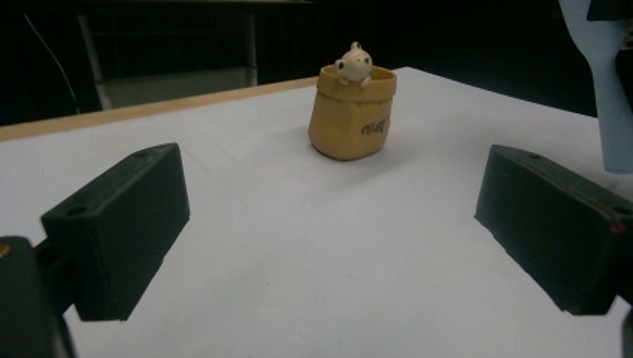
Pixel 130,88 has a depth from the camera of 152.9 centimetres.
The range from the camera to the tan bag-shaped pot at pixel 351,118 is 29.6 centimetres.
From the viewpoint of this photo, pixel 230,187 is 26.9 centimetres away.
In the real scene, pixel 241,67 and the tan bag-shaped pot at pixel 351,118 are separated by 170.3 centimetres, point to point.
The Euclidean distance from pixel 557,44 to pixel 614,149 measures 101.4 centimetres.
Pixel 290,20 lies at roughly 218.7 centimetres from the camera.
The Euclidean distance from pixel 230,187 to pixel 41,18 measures 149.1 centimetres.
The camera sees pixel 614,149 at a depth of 27.9 centimetres.
